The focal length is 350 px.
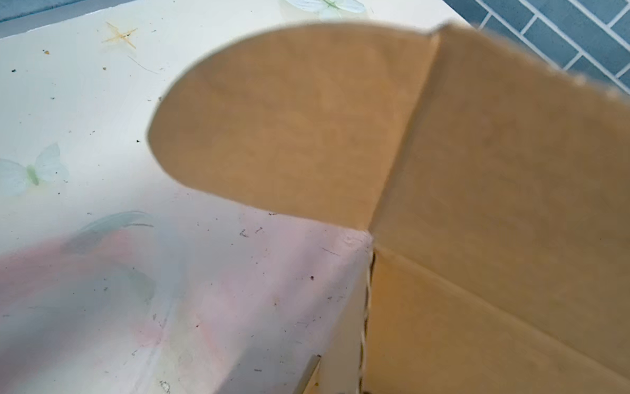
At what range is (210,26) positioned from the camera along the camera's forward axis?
0.38 m

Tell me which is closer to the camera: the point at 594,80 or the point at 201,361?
the point at 201,361

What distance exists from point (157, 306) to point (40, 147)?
0.14 meters

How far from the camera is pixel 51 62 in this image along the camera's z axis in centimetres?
31.1

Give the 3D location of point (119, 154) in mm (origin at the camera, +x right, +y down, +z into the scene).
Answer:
(-147, -30, 289)

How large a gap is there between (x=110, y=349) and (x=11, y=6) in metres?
0.29

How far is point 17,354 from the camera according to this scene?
218mm

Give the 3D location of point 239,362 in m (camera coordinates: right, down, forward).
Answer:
(-0.049, 0.103, 0.242)

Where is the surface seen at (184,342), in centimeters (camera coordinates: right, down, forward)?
(-8.3, 8.8, 24.0)

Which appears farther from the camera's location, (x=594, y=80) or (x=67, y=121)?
(x=594, y=80)

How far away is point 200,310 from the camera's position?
0.25 m

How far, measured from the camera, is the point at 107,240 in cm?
25.7

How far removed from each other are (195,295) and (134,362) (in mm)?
48

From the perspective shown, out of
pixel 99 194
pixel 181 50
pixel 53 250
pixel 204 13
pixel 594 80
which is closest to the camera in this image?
pixel 53 250

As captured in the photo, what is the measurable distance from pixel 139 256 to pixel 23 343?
7.1 cm

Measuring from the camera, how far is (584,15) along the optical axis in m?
0.50

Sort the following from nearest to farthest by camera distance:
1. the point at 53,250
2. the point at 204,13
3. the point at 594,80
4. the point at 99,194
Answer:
the point at 53,250, the point at 99,194, the point at 204,13, the point at 594,80

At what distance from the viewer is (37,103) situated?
0.29m

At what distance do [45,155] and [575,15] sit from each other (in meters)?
0.67

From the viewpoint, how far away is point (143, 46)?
1.124 ft

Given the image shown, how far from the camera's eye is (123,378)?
0.22 metres

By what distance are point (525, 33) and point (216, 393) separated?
65.0 cm

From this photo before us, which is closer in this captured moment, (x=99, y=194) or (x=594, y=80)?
(x=99, y=194)
